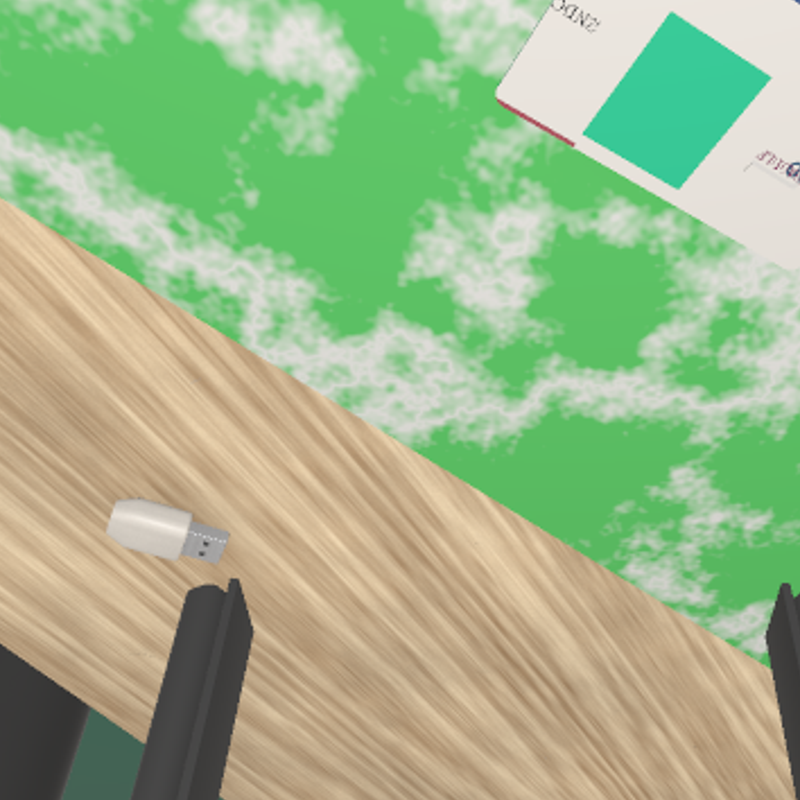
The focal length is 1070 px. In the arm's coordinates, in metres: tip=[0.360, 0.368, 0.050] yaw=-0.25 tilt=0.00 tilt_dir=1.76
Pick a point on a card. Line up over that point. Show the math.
Card: at (722, 82)
Going straight down, the gripper lands at: (515, 136)
Offset right in the image ~ 0.043 m
Offset up in the image ~ 0.013 m
Image right, in the arm's axes = (cos(yaw), sin(yaw)) = (cos(-0.25), sin(-0.25)) = (0.969, -0.247)
Image up, in the arm's axes = (-sin(yaw), cos(yaw)) = (0.247, 0.969)
Move = offset right * image right + offset up * image up = 0.043 * (0.969, -0.247) + 0.013 * (0.247, 0.969) = (0.045, 0.002) m
Goal = tip + move = (0.360, 0.368) + (0.045, 0.002) = (0.405, 0.370) m
Length of the move = sqrt(0.045**2 + 0.002**2) = 0.045 m
Lined up before the move (within 0.02 m)? 0.045 >= 0.02, so no
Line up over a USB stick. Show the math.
USB stick: at (163, 532)
Going straight down, the gripper lands at: (515, 136)
Offset right in the image ~ -0.104 m
Offset up in the image ~ -0.127 m
Image right, in the arm's axes = (cos(yaw), sin(yaw)) = (cos(-0.25), sin(-0.25)) = (0.969, -0.247)
Image up, in the arm's axes = (-sin(yaw), cos(yaw)) = (0.247, 0.969)
Move = offset right * image right + offset up * image up = -0.104 * (0.969, -0.247) + (-0.127) * (0.247, 0.969) = (-0.132, -0.097) m
Goal = tip + move = (0.360, 0.368) + (-0.132, -0.097) = (0.228, 0.271) m
Length of the move = sqrt((-0.132)**2 + (-0.097)**2) = 0.164 m
Lined up before the move (within 0.02 m)? 0.164 >= 0.02, so no
